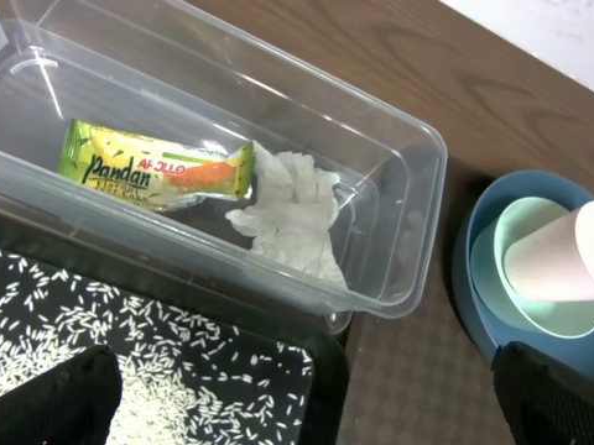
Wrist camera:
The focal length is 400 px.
### Is it pixel (30,231) or pixel (456,310) that's farther from the camera?
Pixel (456,310) sits farther back.

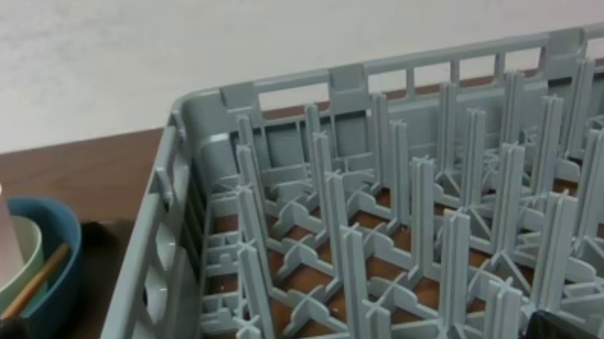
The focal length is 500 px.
### Is it pixel (79,204) or pixel (545,233) that's farther from the camera?
Pixel (79,204) sits farther back.

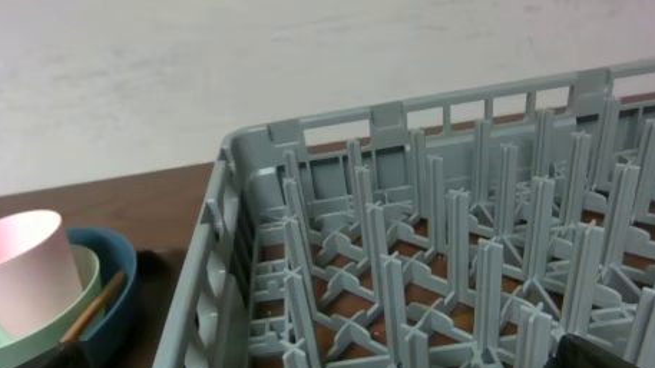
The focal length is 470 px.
### Is it pixel (611,126) or pixel (581,20) that's farther from the camera?
Pixel (581,20) sits farther back.

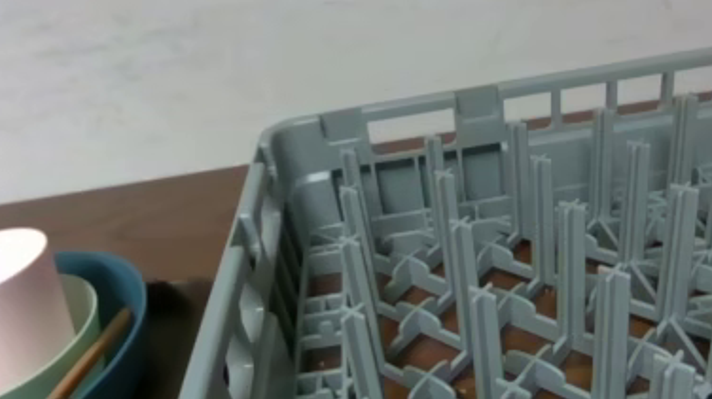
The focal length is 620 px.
### Is it pixel (419,63) or pixel (106,275) that's farther from the camera?
Pixel (419,63) sits farther back.

